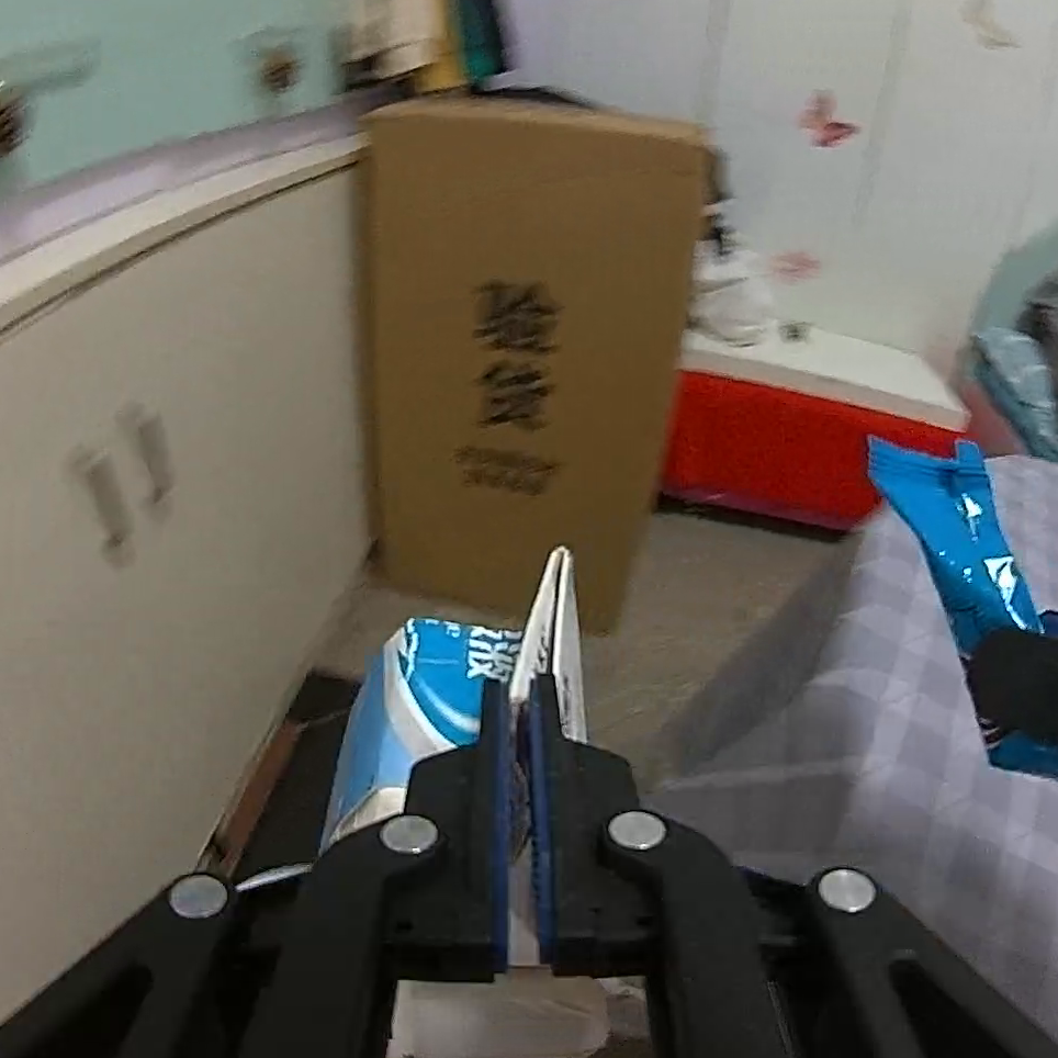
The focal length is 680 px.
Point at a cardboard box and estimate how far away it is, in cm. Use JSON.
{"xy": [532, 237], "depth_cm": 79.7}
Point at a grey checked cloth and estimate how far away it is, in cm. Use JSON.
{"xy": [836, 743], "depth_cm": 22.1}
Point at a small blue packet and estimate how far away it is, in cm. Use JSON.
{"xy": [941, 501], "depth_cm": 14.4}
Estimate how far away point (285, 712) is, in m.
1.003
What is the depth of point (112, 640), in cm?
53.6
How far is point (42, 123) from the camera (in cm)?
39.2
